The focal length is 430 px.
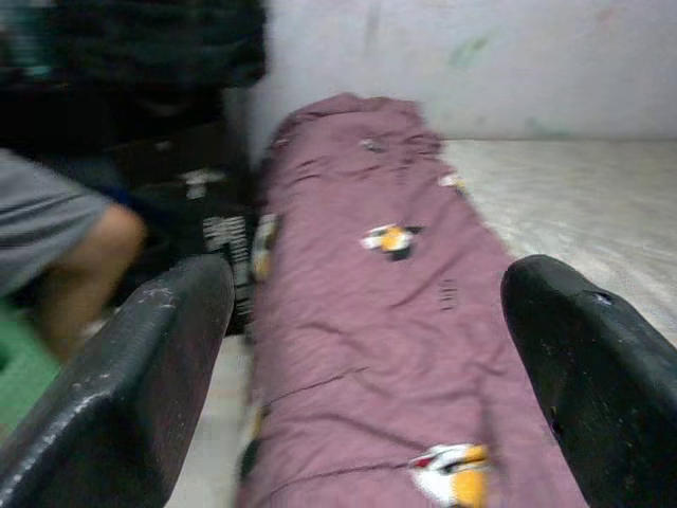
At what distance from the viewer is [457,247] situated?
0.78 m

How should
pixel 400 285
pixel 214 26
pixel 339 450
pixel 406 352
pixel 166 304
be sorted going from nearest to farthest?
pixel 166 304 → pixel 339 450 → pixel 406 352 → pixel 400 285 → pixel 214 26

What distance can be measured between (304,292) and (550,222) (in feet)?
1.92

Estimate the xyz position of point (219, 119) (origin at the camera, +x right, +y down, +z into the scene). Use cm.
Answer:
(-27.8, -31.3, 98.7)

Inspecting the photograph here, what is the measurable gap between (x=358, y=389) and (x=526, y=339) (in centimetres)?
44.4

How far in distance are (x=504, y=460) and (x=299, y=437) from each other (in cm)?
20.9

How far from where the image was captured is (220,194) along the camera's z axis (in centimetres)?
108.3

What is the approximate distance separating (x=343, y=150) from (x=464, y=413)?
78.7 cm

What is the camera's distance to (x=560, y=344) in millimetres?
77

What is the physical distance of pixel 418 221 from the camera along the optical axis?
2.825ft

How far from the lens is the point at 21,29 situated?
3.167 feet

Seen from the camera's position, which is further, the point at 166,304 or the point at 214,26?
the point at 214,26

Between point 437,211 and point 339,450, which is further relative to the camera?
point 437,211

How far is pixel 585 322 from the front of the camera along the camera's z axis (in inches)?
2.75

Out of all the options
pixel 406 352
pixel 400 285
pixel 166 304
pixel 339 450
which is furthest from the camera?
pixel 400 285

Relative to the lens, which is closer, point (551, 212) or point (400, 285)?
point (400, 285)

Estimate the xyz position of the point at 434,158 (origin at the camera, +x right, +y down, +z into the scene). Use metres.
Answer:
(0.253, -0.261, 1.154)

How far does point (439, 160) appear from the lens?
1147mm

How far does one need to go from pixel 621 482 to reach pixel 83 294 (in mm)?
931

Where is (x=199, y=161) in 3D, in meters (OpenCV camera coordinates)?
(-0.338, -0.225, 1.031)

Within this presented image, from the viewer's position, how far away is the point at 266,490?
0.45 m

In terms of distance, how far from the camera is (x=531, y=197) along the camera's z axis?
1.04m

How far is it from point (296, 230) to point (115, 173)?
1.674 ft
